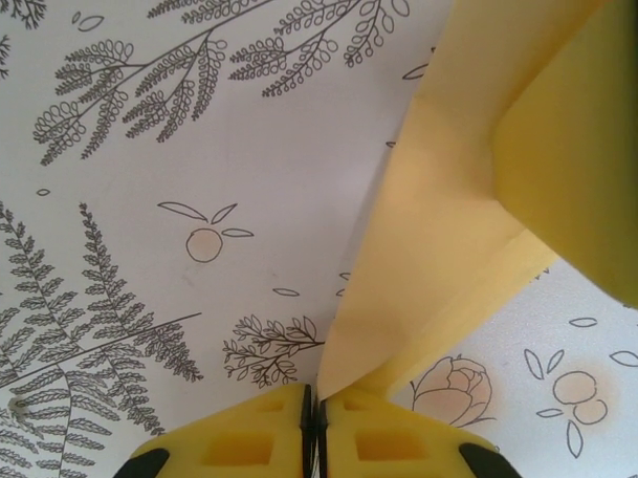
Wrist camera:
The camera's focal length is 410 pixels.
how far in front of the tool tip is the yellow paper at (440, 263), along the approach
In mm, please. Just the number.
6
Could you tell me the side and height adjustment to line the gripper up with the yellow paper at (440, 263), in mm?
26 to the right, 33 up
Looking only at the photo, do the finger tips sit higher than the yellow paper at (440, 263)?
no
